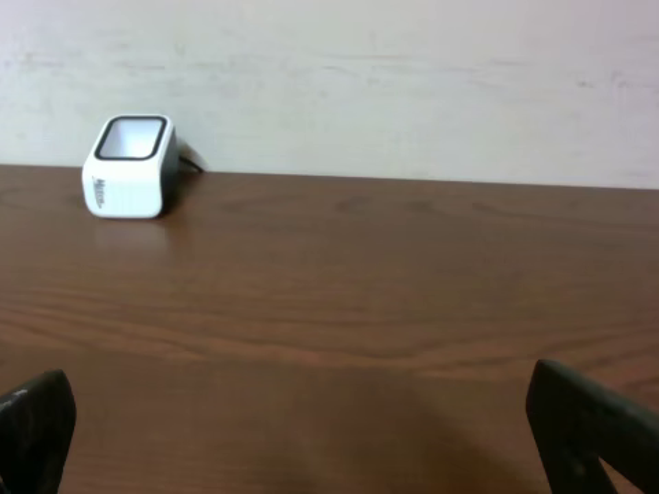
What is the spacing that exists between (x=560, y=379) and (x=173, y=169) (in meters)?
0.513

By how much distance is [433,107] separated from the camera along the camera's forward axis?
561 mm

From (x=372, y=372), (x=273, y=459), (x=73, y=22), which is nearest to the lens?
(x=273, y=459)

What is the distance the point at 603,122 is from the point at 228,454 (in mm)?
568

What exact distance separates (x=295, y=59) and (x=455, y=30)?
186mm

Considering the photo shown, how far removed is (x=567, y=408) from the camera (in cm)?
8.6

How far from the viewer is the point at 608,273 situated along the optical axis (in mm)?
429

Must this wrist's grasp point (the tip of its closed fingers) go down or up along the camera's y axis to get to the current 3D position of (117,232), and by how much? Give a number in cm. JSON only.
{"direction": "up", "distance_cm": 5.0}

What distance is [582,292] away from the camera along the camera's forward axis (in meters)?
0.403

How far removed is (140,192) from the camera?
18.47 inches

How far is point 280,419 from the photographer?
0.277 meters

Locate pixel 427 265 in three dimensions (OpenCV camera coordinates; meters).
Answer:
(0.092, 0.017, 0.432)

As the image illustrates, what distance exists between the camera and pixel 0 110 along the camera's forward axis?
1.895 ft

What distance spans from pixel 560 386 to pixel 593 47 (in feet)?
1.847

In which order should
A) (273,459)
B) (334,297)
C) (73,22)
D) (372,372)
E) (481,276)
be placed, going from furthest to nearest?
(73,22) → (481,276) → (334,297) → (372,372) → (273,459)

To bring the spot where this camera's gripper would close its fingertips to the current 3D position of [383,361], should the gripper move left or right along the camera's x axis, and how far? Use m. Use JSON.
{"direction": "right", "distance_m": 0.046}

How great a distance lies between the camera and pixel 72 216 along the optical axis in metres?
0.489

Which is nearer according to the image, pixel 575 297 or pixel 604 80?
pixel 575 297

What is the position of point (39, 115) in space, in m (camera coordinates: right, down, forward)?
(-0.402, -0.182, 0.580)

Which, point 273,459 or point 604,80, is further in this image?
point 604,80

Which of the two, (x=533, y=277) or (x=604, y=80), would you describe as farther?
(x=604, y=80)

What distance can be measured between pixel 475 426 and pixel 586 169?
44.7cm

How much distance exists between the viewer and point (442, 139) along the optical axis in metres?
0.581

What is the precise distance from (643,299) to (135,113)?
0.597 m

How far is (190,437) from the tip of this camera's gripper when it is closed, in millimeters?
201

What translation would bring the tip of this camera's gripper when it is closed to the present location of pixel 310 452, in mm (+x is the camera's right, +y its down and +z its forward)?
(-3, 85, 165)

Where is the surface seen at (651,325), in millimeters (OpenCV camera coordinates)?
(251, 62, 369)
